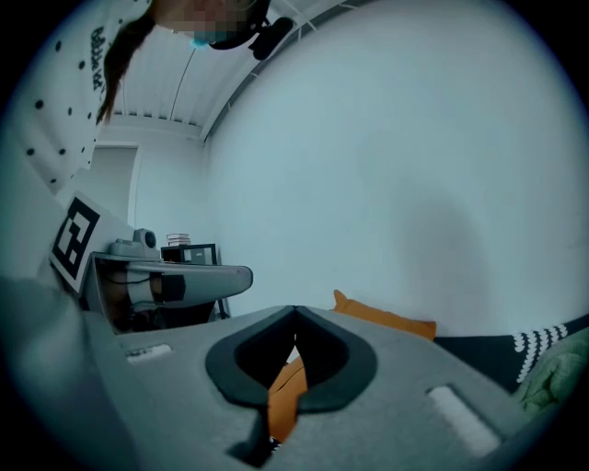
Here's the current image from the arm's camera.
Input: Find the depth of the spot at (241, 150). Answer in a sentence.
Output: Judging by eye, the spot at (241, 150) is 101.1 cm from the camera.
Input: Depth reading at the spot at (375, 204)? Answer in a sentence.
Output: In camera coordinates, the spot at (375, 204) has a depth of 43.5 cm.
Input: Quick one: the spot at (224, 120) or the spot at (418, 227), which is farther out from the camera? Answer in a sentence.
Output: Of the pair the spot at (418, 227) and the spot at (224, 120), the one farther out is the spot at (224, 120).
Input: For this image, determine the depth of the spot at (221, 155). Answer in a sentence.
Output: The z-distance from the camera to the spot at (221, 155) is 130.8 cm.
